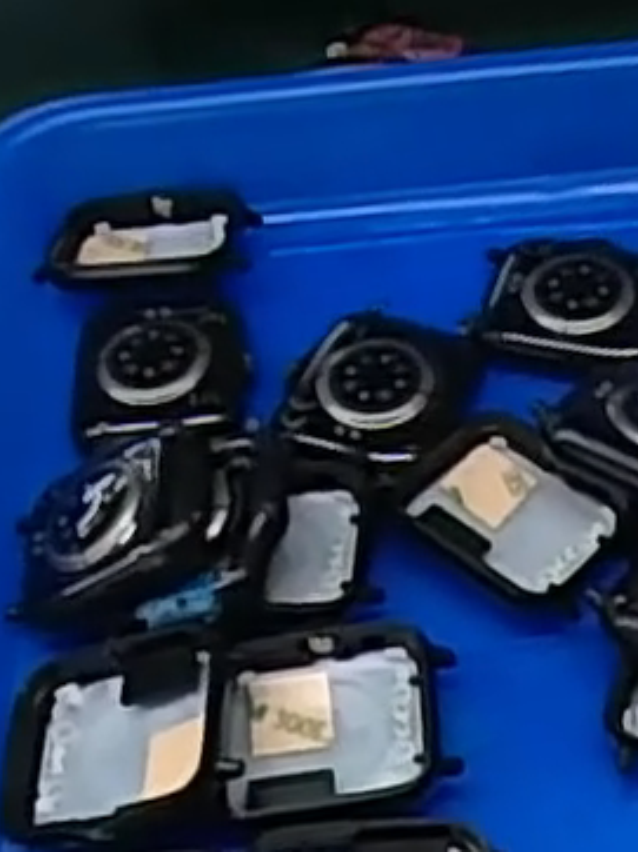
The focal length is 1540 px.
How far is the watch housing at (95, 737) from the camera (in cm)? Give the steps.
Opposite edges: (6, 738), (214, 737)
Actual size: about 3.7 cm
Apparent size = sqrt((214 - 6)^2 + (738 - 737)^2) = 208 px
Distance = focal length * actual size / apparent size = 1540 * 3.7 / 208 = 27.4 cm
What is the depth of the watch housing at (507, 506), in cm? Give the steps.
Opposite edges: (436, 446), (577, 576)
Actual size: about 3.8 cm
Apparent size = sqrt((577 - 436)^2 + (576 - 446)^2) = 192 px
Distance = focal length * actual size / apparent size = 1540 * 3.8 / 192 = 30.5 cm
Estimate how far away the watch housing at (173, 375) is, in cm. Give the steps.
Opposite edges: (76, 374), (250, 374)
Actual size: about 3.8 cm
Apparent size = 250 - 76 = 174 px
Distance = focal length * actual size / apparent size = 1540 * 3.8 / 174 = 33.6 cm
